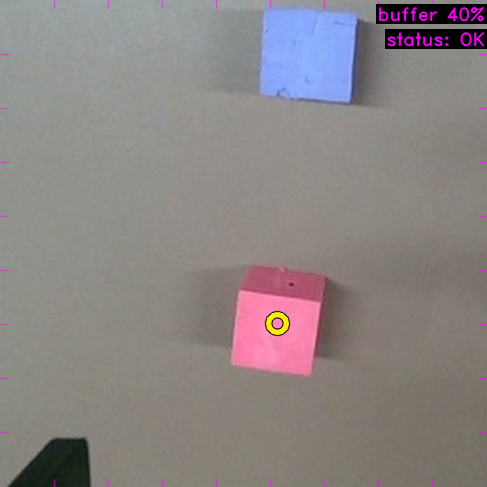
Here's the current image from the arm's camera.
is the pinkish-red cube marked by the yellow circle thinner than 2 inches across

no

